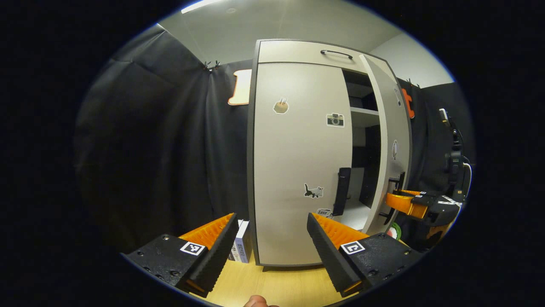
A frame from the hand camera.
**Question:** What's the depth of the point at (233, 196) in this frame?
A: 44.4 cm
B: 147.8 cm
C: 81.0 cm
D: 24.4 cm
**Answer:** C

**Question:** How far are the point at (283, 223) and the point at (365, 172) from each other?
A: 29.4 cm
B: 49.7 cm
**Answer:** B

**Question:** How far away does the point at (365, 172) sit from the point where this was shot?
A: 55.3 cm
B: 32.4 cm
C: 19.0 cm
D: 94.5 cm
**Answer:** A

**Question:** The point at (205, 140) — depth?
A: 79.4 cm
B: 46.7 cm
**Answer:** A

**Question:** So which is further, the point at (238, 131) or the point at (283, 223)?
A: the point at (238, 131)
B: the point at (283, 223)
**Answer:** A

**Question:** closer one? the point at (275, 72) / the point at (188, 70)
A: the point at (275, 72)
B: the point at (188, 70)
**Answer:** A

